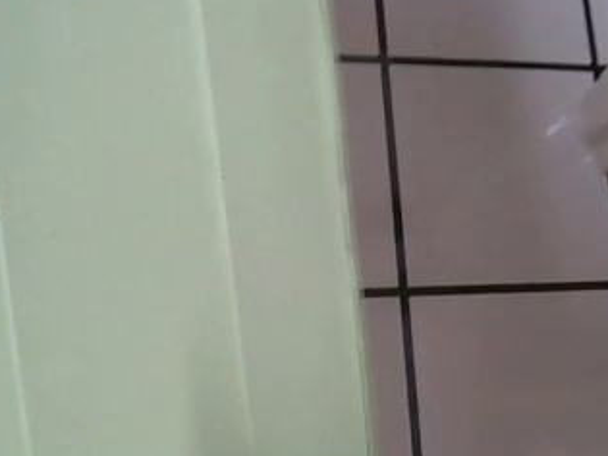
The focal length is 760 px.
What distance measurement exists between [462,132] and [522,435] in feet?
0.42

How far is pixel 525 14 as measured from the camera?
13.63 inches

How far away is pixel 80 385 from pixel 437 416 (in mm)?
171

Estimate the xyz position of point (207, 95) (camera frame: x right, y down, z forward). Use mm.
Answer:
(-14, -19, 114)

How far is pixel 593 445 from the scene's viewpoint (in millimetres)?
301

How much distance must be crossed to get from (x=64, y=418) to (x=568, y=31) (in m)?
0.28

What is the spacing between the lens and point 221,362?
0.12m

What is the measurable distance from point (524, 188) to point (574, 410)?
9.4 cm

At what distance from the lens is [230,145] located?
111mm

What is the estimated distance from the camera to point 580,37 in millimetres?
349

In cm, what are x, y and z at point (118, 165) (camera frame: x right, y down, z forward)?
(-3.3, -1.1, 13.8)

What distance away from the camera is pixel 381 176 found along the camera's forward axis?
1.030 ft

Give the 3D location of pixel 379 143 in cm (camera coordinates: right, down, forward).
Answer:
(3.1, -3.4, 31.7)

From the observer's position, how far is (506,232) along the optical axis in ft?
1.04

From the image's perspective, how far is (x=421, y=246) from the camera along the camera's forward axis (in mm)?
309

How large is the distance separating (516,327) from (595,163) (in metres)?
0.08

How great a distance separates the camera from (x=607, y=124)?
31.8 centimetres
